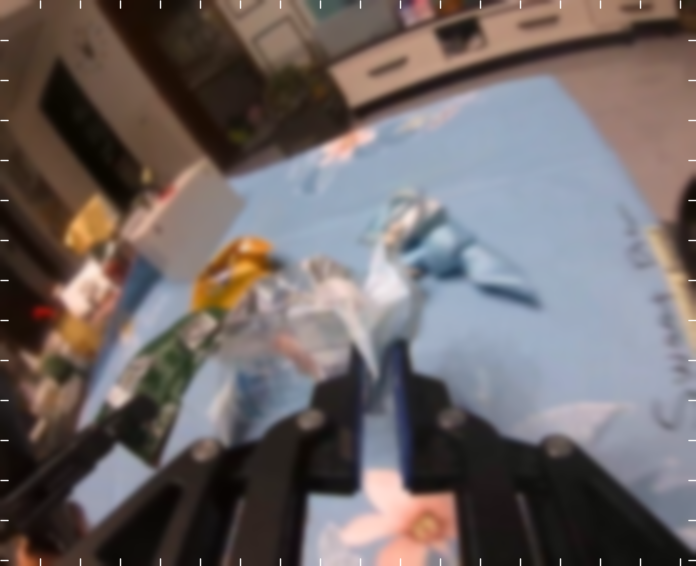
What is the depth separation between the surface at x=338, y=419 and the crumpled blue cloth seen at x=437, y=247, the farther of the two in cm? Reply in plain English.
The crumpled blue cloth seen at x=437, y=247 is 16.7 cm farther back.
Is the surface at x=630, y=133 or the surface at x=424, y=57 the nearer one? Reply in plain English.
The surface at x=630, y=133, I think.
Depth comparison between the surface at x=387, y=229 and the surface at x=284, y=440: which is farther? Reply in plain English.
The surface at x=387, y=229 is farther.
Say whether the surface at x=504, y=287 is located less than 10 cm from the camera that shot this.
No.
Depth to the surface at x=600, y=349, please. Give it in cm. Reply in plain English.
The camera is 16.4 cm from the surface at x=600, y=349.
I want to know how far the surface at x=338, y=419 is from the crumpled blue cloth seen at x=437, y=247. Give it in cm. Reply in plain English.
Somewhere around 19.1 cm.
